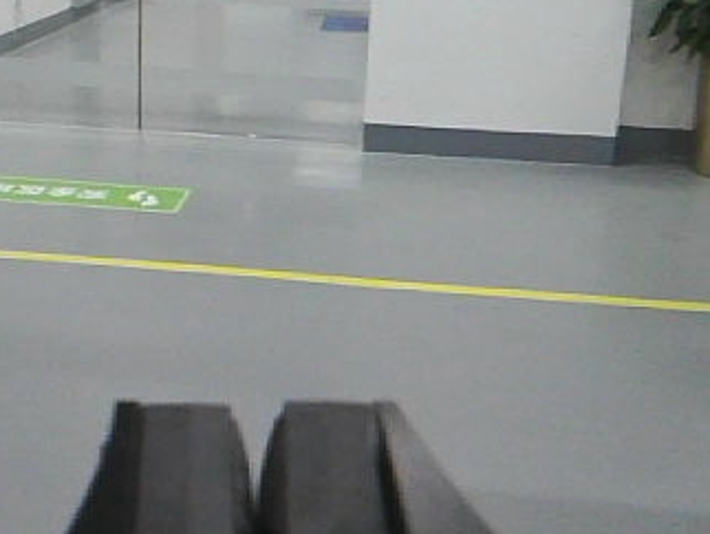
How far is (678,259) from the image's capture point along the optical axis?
320.8 cm

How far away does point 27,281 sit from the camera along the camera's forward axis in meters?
2.717

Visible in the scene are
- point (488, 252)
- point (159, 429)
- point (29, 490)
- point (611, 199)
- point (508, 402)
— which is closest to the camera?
point (159, 429)

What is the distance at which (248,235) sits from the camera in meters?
3.179

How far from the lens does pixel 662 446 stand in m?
2.159

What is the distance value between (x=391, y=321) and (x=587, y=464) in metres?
0.696

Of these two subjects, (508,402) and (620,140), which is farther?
(620,140)

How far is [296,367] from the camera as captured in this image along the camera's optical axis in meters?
2.358

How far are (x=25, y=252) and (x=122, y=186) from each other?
0.685m

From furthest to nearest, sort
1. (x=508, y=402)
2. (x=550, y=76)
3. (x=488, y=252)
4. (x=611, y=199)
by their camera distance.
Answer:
(x=550, y=76)
(x=611, y=199)
(x=488, y=252)
(x=508, y=402)

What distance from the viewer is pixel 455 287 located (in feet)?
9.411

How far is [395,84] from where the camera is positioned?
163.90 inches

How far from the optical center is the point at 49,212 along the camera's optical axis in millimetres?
3258

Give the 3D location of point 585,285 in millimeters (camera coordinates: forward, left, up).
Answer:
(2949, -605, -46)

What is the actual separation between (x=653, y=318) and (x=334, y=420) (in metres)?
2.751

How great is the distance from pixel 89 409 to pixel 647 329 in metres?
1.355

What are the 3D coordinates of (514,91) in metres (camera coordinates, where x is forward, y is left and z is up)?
(4.154, -0.607, 0.669)

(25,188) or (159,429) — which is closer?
(159,429)

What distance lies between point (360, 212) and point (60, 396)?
4.903ft

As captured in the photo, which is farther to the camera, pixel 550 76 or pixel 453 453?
pixel 550 76

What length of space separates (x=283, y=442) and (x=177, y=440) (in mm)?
12

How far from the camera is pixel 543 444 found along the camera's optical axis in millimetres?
2133

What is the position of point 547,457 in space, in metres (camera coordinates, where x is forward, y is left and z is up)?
(2.080, -0.353, -0.350)
